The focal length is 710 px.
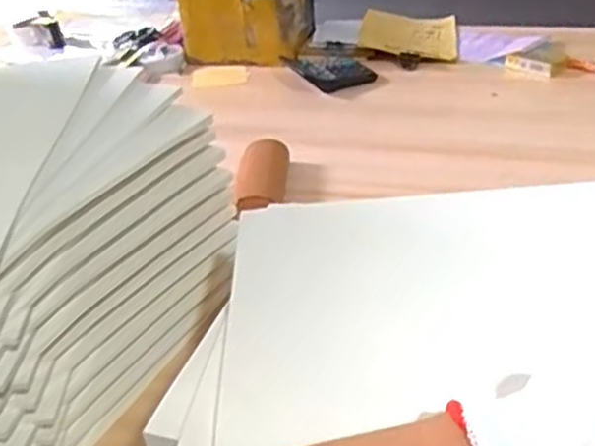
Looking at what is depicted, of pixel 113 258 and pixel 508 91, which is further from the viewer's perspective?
pixel 508 91

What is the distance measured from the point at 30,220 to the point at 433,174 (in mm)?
606

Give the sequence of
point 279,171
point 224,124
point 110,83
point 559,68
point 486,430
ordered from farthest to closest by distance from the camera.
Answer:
point 559,68 > point 224,124 > point 279,171 > point 110,83 > point 486,430

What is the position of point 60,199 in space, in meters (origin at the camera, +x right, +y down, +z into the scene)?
(-0.169, -0.017, 0.511)

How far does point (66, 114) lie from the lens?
620 mm

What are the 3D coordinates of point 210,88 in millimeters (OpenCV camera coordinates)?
(-154, -239, 1264)

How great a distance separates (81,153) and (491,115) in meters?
0.731

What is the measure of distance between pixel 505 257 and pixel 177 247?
0.293 metres

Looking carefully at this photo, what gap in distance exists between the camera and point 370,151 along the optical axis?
40.78 inches

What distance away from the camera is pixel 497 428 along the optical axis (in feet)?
1.115

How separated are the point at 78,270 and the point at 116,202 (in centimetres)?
6.1

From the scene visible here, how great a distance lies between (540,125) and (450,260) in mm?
592

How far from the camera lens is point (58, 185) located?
1.716 feet

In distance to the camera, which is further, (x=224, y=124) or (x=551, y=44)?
(x=551, y=44)

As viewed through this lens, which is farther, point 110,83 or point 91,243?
point 110,83

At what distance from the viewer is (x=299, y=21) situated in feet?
4.520

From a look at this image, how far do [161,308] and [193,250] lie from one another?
0.204ft

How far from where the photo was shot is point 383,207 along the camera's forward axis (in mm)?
592

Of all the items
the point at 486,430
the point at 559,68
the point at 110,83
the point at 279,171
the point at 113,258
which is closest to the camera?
the point at 486,430

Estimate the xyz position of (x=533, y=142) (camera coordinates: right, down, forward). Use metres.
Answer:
(0.342, -0.116, 1.024)

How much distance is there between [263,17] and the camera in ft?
4.297

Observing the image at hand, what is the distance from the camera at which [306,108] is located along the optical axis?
114.9 cm

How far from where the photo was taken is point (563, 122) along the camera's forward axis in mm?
1055
